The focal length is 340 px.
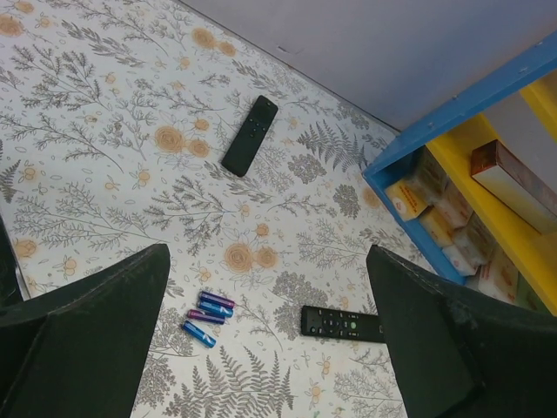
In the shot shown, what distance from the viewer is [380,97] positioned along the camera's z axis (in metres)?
0.68

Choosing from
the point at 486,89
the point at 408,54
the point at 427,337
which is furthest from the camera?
the point at 408,54

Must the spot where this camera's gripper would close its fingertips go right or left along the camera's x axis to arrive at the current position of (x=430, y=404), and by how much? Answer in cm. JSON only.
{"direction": "right", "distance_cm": 4.5}

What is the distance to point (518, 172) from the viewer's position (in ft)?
1.69

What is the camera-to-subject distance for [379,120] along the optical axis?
72.6cm

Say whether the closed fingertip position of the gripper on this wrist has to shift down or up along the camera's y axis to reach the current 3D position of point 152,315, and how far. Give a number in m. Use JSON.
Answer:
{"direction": "down", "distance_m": 0.022}

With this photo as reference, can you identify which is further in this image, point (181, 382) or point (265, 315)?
point (265, 315)

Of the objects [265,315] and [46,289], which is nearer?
[46,289]

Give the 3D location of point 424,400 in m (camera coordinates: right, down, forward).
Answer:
(0.043, 0.053, 0.096)

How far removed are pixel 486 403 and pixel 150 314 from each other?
0.11 m

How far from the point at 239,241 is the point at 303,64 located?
0.38 metres

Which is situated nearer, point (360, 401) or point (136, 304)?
point (136, 304)

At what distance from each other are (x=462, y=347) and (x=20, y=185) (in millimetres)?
415

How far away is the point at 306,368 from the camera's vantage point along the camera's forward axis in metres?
0.44

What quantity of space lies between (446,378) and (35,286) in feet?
1.21

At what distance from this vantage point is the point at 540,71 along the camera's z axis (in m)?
0.38

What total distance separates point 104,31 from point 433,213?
1.977 feet

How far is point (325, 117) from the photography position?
2.044 feet

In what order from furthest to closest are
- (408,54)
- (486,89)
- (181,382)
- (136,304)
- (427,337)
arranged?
(408,54) > (486,89) > (181,382) > (136,304) > (427,337)

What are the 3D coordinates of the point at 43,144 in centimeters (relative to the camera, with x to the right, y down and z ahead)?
(-25.3, -7.5, 37.6)

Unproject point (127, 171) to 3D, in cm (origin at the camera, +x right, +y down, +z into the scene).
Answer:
(-17.5, -4.9, 41.2)

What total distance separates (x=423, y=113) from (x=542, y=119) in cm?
30.4

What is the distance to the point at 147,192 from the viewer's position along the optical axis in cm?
41.6

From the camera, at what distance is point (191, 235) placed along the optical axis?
16.71 inches

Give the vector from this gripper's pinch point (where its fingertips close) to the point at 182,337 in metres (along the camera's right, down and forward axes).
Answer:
(-0.099, 0.122, 0.231)

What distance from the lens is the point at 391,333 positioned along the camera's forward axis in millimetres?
121

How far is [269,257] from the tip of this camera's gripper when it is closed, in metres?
0.32
